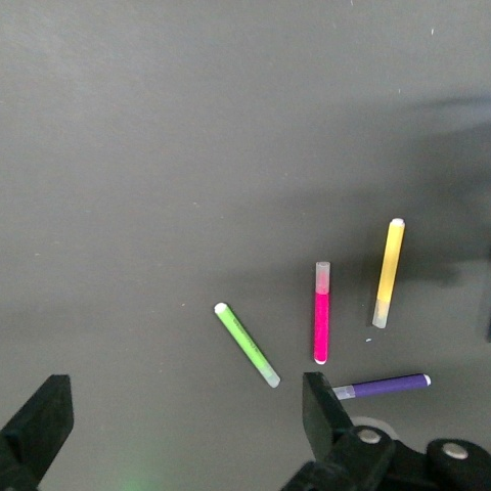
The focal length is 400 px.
Question: Does a push to the left in the image carry the green pen at (223, 312) away from or toward the pink marker at (320, 345)?
Answer: away from

Question: Would cropping away the left half of this picture keep the pink marker at (320, 345) in view?
Answer: yes

Question: Would the yellow pen at (396, 229) have a bigger row number than the green pen at (223, 312) in an image array where row 0 is the top?
Answer: no

Question: In a mirrored, selfie-style preview of this shot, which way from the green pen at (223, 312) is the yellow pen at (396, 229): right or left?
Answer: left

Question: If I push the yellow pen at (396, 229) from its left side, will it move away from the centre or toward the centre of the photo?
Answer: away from the centre

